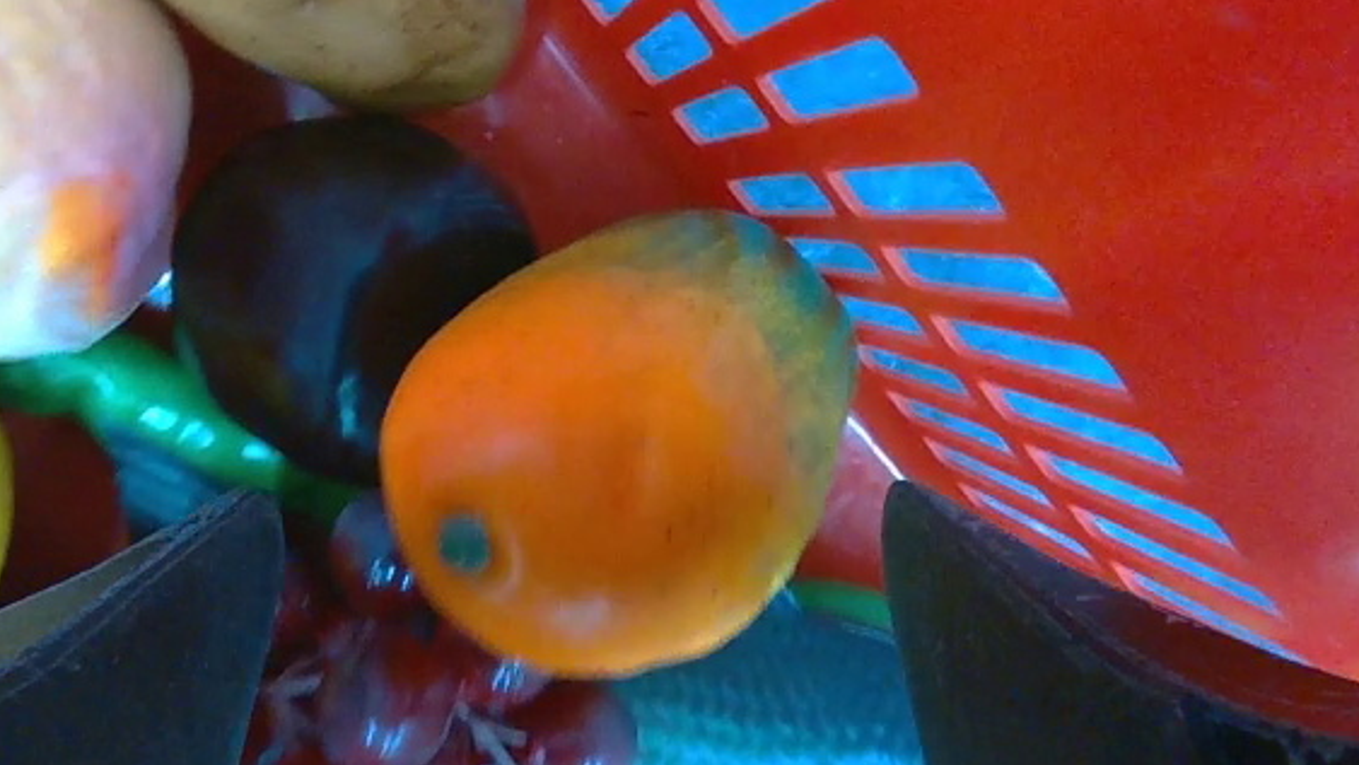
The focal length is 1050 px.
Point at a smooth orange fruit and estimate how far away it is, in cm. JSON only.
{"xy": [614, 425], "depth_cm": 12.4}
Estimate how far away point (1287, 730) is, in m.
0.067
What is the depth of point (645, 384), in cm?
12.6
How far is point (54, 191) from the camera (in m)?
0.134
